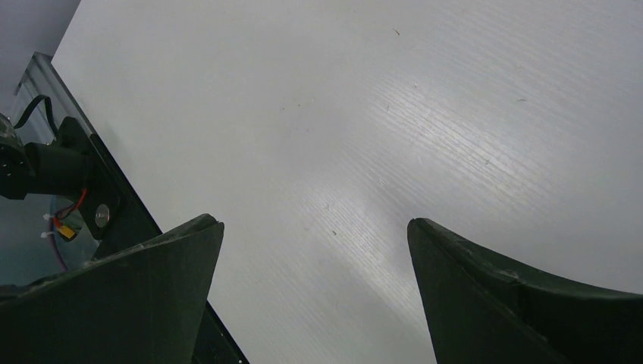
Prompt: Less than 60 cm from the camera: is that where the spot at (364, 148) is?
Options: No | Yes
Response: Yes

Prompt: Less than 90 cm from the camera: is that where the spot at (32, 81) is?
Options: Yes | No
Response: Yes

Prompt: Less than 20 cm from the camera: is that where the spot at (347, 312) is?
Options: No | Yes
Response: No

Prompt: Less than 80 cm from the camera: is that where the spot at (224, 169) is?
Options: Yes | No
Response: Yes

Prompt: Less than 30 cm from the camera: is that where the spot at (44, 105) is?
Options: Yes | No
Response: No

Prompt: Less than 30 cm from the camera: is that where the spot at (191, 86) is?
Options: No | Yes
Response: No

